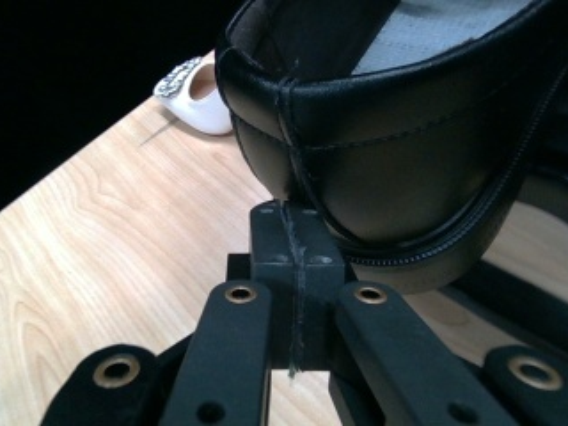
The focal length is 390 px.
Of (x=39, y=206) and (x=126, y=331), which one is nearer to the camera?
(x=126, y=331)

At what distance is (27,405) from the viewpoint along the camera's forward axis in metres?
0.26

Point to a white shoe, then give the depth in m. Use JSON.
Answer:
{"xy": [197, 93], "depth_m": 0.399}

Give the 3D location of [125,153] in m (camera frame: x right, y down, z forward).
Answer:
(-0.176, -0.066, 0.413)

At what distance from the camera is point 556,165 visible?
0.492ft

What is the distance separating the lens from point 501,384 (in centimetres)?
5.5

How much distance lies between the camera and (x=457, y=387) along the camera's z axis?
5.3 centimetres

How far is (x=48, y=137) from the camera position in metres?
0.55

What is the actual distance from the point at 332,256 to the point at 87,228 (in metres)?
0.34

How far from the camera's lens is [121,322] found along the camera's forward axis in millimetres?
285

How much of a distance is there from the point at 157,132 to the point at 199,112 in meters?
0.08

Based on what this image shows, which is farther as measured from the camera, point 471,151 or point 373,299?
point 471,151

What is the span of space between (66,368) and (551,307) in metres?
0.31

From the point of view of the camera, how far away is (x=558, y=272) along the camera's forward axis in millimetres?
237

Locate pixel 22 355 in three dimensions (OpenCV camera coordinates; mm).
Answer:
(-207, 114, 287)

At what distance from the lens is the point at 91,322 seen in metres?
0.29

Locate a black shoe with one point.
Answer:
(410, 134)

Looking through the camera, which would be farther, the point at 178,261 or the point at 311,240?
the point at 178,261

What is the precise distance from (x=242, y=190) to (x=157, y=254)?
0.09 m
